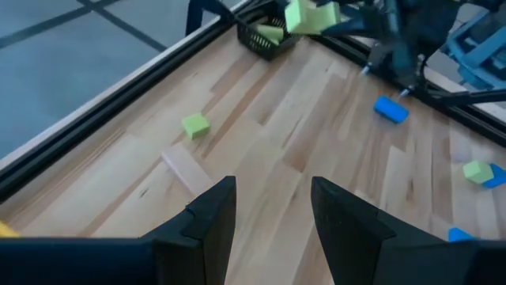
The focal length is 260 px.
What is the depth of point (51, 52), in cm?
145.0
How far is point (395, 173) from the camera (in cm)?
46.0
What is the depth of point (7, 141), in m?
1.118
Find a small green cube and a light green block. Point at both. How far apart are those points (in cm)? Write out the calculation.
Small green cube: at (195, 123), depth: about 38.4 cm
Light green block: at (478, 173), depth: about 49.1 cm
Offset across the image: about 53.0 cm
Depth offset = 49.1 - 38.4 = 10.7 cm
Total distance = sqrt(offset across the image^2 + depth offset^2) = sqrt(53.0^2 + 10.7^2) = 54.1 cm
